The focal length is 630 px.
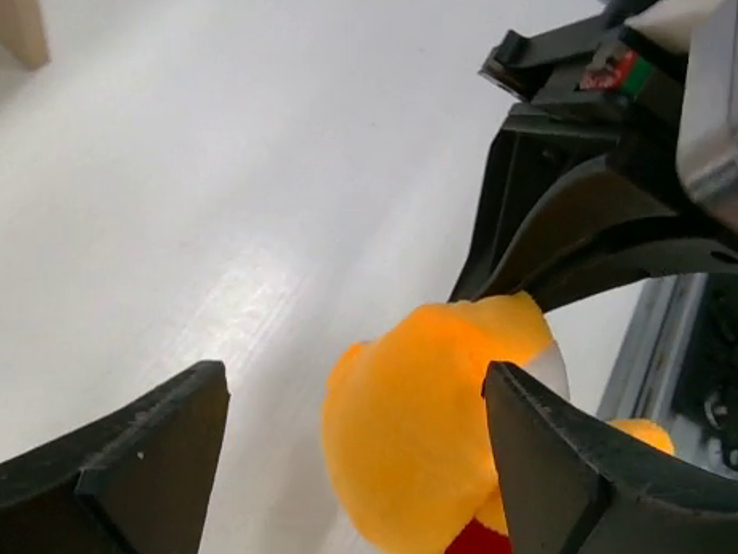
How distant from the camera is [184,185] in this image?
39.3cm

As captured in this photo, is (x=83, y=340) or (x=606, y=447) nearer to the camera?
(x=606, y=447)

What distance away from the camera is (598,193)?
14.8cm

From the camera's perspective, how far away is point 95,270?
356 mm

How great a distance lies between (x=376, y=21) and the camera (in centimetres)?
50.1

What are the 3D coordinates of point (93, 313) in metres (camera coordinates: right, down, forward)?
(-0.152, 0.020, 0.346)

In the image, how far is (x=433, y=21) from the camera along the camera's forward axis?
52.1 cm

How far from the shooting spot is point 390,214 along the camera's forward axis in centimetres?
43.3

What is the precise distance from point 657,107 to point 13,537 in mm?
135

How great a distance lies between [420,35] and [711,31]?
1.430 feet

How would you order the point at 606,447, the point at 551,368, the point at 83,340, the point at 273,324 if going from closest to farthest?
the point at 606,447 < the point at 551,368 < the point at 83,340 < the point at 273,324

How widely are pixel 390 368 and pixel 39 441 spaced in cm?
21.9

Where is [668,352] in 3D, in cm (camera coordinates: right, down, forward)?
(22.1, 5.5, 45.4)

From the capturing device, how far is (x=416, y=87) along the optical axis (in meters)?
0.487

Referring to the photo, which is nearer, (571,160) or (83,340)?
(571,160)

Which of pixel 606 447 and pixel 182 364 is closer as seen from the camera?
pixel 606 447

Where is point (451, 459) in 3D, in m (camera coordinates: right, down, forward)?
(0.024, 0.052, 0.177)

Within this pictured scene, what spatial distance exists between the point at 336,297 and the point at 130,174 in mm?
147

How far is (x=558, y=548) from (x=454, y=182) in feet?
1.277

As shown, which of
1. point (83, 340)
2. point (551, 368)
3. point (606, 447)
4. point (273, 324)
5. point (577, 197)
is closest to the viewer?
point (606, 447)

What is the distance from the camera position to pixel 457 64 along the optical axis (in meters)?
0.510

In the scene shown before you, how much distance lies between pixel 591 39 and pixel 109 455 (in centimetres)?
14.0

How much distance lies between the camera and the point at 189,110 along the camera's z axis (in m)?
0.416
